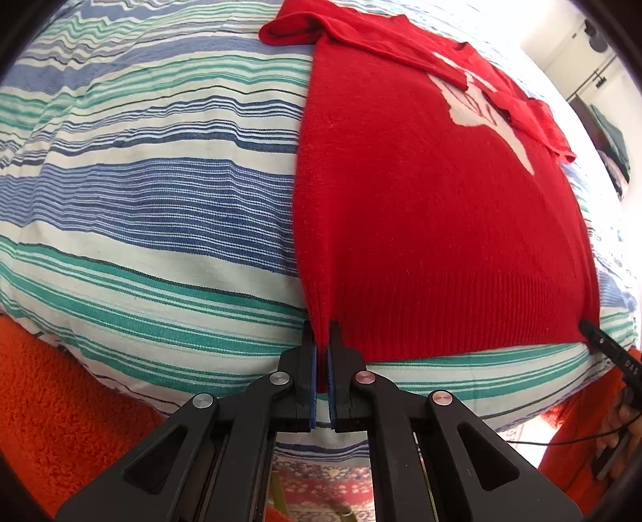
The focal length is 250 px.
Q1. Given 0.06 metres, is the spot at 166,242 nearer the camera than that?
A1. Nope.

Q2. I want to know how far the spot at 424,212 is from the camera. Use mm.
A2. 118 millimetres.

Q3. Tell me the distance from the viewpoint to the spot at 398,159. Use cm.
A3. 12.4 centimetres.

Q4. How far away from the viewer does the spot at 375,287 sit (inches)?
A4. 4.2 inches.

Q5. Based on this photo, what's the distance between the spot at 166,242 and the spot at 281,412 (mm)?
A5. 87 millimetres.

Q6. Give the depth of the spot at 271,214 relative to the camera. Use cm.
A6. 10.9 centimetres.

